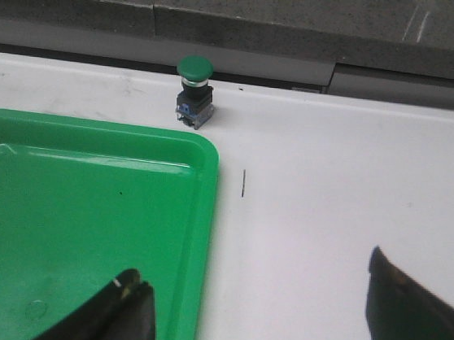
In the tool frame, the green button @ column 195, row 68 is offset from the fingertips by 6 centimetres left, 4 centimetres up and 34 centimetres forward.
